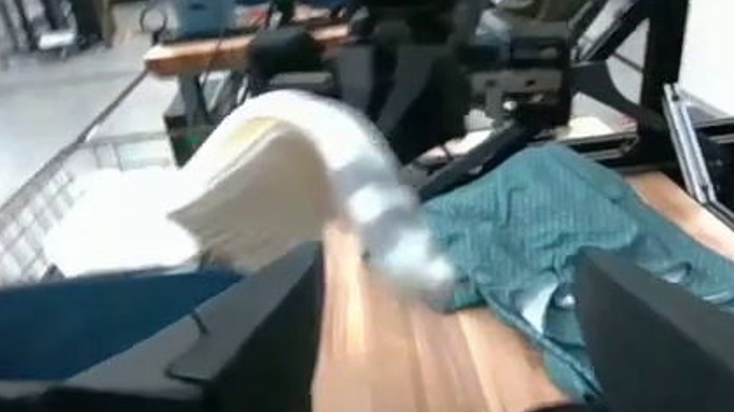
The z-distance from the camera to the point at <37, 20> is 493.5 centimeters.
The z-distance from the camera to the point at <380, 318> is 55.5 centimeters.
The z-distance from the camera to the point at <628, 32> is 77.7 centimeters.
The z-distance from the camera to the point at <116, 311> is 42.9 centimeters.
The z-distance from the camera to the point at <182, 334> is 7.2 centimeters.
The z-distance from the camera to the point at <402, 383> is 47.7 centimeters.
